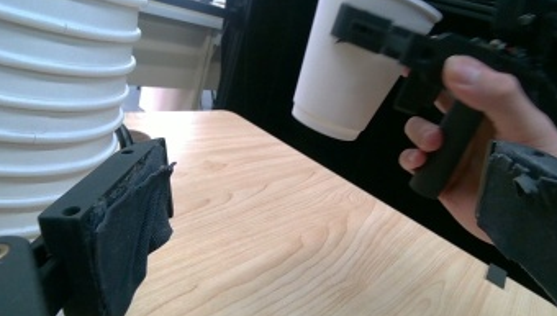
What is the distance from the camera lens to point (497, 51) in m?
0.202

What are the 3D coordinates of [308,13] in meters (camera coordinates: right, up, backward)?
(0.130, 0.616, -1.500)

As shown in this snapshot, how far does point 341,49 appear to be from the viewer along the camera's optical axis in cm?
24.2

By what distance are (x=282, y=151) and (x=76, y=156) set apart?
1.516 feet

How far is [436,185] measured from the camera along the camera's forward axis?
0.256m

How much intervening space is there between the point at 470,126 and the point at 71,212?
242 mm

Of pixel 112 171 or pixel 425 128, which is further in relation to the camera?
pixel 425 128

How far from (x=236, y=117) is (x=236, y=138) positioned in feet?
0.383

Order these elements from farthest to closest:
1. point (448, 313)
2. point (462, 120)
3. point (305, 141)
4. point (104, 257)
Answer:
point (305, 141)
point (448, 313)
point (462, 120)
point (104, 257)

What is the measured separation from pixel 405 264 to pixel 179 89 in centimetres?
193.3

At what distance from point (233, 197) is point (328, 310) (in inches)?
6.81

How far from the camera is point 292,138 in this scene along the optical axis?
5.269 feet

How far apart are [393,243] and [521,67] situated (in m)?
0.276

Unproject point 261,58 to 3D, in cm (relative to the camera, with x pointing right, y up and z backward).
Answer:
(-7.9, 46.4, -164.3)

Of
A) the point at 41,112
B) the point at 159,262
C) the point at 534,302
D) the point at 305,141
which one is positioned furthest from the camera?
the point at 305,141

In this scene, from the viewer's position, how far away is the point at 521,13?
0.199 meters

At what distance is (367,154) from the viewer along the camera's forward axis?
4.326 feet

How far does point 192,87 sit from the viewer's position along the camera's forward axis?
2028 millimetres

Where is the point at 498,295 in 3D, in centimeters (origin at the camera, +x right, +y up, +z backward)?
(24.5, -15.3, -38.8)

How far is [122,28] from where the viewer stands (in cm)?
14.2

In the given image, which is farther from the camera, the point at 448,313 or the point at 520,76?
the point at 448,313

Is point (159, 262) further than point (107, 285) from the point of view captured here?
Yes

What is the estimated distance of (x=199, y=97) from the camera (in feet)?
6.818
